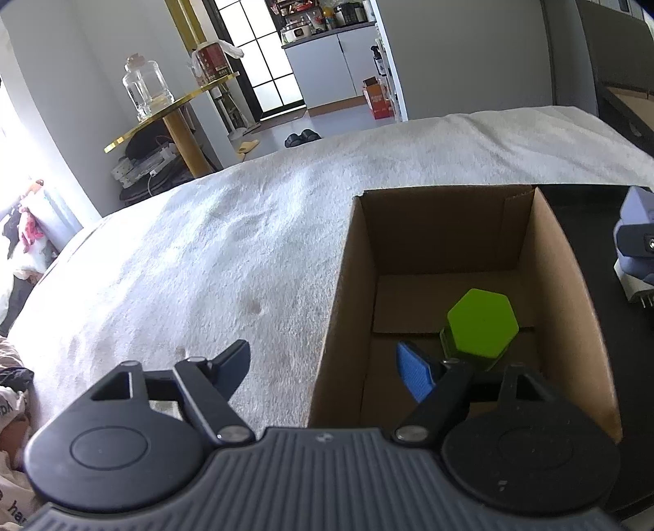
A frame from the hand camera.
Input: In this picture, how far from the camera is pixel (576, 227)? Use cm.
Output: Around 23.6 cm.
Input: How much more depth does pixel (71, 192) have than pixel (173, 271)? Use cm.
Output: Around 66.4 cm.
Input: How far is pixel (173, 271) to pixel (95, 365)? Use cm.
Output: Around 19.4 cm.
Input: what depth is pixel (95, 365) at
Use cm.
Output: Around 32.7 cm.
